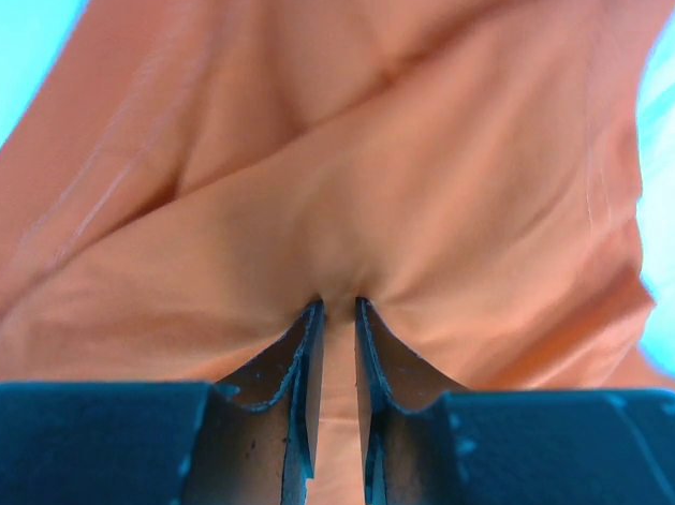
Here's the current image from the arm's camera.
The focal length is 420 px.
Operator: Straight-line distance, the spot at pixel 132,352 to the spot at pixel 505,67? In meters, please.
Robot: approximately 0.145m
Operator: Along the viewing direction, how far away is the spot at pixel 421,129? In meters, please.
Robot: approximately 0.126m
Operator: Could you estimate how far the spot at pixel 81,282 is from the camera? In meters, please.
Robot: approximately 0.124m
